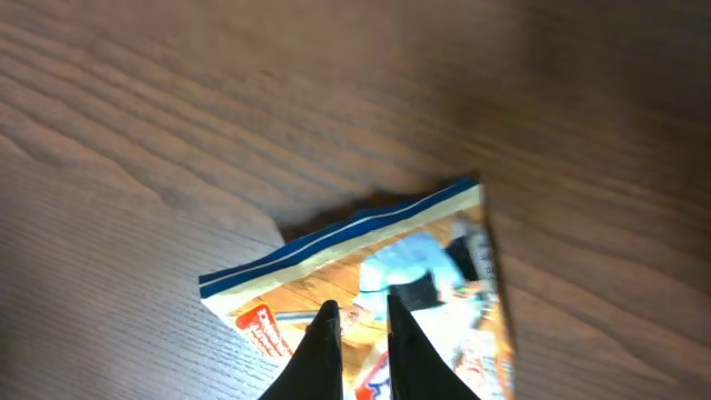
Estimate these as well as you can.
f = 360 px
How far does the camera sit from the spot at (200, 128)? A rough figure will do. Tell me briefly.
From the lens, the spot at (200, 128) is about 0.19 meters away.
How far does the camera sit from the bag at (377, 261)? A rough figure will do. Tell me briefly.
From the lens, the bag at (377, 261) is about 0.16 meters away.
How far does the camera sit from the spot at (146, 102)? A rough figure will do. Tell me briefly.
From the lens, the spot at (146, 102) is about 0.20 meters away.
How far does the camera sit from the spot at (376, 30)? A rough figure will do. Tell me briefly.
From the lens, the spot at (376, 30) is about 0.18 meters away.
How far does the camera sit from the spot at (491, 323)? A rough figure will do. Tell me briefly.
From the lens, the spot at (491, 323) is about 0.18 meters away.
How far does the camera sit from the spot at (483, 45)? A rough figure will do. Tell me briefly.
From the lens, the spot at (483, 45) is about 0.18 meters away.
